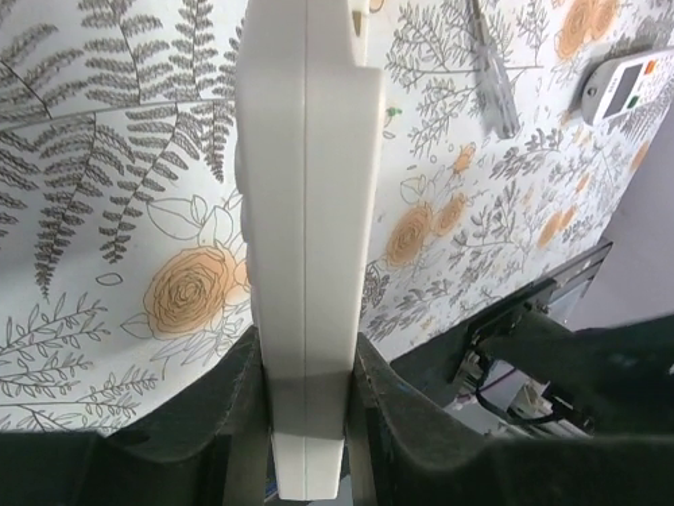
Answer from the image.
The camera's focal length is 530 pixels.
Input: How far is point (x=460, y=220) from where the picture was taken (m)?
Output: About 0.348 m from the camera.
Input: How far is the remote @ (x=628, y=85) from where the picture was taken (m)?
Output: About 0.399 m from the camera.
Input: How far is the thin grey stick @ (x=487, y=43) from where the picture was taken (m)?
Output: About 0.261 m from the camera.
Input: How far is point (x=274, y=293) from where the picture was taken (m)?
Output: About 0.085 m from the camera.
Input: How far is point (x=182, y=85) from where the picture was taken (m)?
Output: About 0.155 m from the camera.
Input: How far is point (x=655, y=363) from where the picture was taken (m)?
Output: About 0.272 m from the camera.
